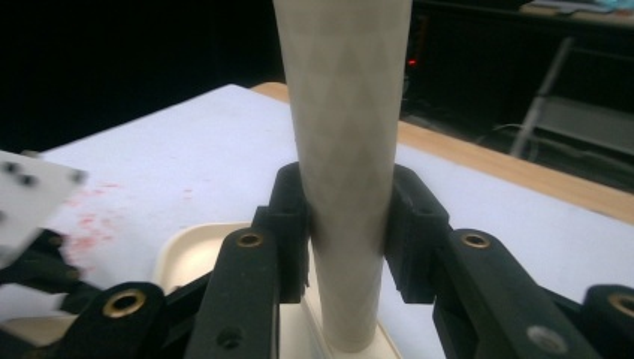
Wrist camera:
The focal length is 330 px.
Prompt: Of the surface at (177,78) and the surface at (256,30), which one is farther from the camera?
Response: I'd go with the surface at (256,30).

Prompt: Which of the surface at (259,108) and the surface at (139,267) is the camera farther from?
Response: Farther: the surface at (259,108)

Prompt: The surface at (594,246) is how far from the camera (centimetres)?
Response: About 28.6 cm.

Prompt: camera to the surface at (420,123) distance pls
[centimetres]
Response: Looks like 194.2 cm.

